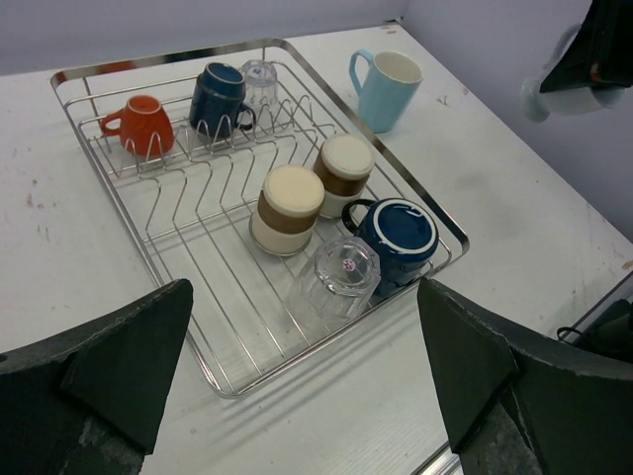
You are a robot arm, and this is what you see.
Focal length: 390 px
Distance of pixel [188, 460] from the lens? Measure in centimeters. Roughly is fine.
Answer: 35
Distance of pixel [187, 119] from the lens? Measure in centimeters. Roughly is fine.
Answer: 57
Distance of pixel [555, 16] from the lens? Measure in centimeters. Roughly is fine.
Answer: 69
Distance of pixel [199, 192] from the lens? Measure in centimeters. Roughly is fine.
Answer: 50
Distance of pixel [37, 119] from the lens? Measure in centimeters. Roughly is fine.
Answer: 51
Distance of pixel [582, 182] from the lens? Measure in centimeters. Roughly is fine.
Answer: 75
